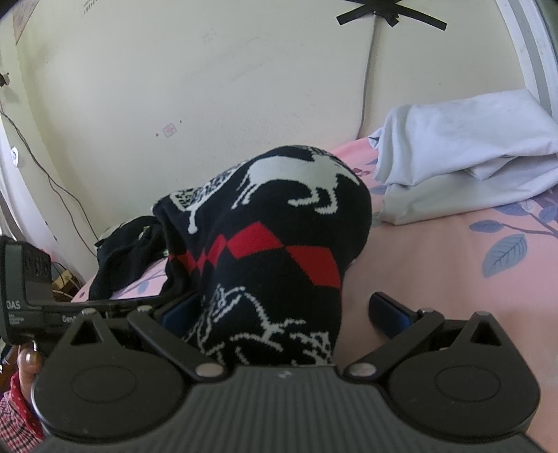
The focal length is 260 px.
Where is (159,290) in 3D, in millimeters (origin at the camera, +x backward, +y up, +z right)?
(-301, -76, -165)

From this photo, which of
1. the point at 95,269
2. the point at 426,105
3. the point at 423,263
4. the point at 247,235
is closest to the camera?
the point at 247,235

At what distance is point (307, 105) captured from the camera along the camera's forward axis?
0.41m

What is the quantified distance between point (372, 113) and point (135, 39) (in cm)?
52.2

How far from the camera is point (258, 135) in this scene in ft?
1.50

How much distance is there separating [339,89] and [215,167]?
0.944 feet

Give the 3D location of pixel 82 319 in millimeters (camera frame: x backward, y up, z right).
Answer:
(-65, -30, -71)

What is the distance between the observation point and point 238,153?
48.4 cm

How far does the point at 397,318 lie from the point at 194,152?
20.08 inches

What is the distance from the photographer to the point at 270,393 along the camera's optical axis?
0.157 feet

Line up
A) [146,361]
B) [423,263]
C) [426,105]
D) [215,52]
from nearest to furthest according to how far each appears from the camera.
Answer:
[146,361], [423,263], [426,105], [215,52]

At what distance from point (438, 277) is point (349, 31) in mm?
398

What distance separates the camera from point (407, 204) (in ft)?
0.63

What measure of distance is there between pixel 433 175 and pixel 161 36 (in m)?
0.54

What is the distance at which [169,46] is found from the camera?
1.237 feet

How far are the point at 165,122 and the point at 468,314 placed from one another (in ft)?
1.90

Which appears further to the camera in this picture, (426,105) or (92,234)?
(92,234)

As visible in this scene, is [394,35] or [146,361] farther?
[394,35]

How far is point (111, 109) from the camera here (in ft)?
1.55

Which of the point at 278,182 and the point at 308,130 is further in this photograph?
the point at 308,130

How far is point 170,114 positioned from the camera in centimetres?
46.1

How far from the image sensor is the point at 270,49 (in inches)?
14.23

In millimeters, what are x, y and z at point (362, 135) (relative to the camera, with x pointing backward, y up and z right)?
(-415, 169, 131)
